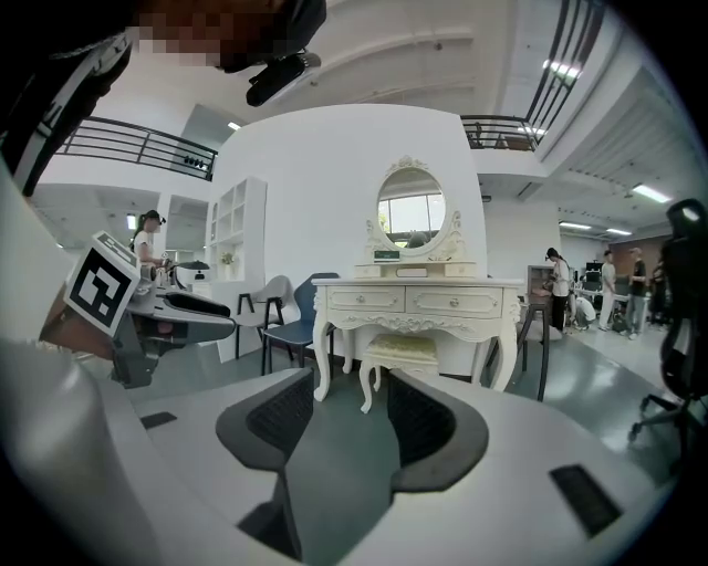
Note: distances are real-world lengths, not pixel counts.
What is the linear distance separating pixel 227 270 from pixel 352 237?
1.545 m

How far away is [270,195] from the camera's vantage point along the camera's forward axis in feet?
4.544

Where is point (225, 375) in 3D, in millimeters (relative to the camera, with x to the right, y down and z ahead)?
(-946, 666, 971)

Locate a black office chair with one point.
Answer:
(676, 333)

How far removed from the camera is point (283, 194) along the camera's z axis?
1.321m

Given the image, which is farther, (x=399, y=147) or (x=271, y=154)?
(x=271, y=154)

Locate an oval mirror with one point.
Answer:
(412, 215)

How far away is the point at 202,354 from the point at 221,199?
1.711 m

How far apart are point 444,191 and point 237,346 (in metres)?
1.896

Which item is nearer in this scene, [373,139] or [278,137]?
[373,139]

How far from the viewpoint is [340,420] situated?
0.709 meters

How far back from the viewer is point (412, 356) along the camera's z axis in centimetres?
64.1

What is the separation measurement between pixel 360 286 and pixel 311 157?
1.240m

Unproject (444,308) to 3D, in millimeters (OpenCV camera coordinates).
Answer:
(342, 87, 575)

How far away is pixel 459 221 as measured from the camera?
0.807 meters

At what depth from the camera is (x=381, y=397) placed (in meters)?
0.855

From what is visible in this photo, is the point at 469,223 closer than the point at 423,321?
No

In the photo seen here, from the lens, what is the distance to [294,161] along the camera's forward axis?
1255 millimetres

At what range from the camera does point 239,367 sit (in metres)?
1.099
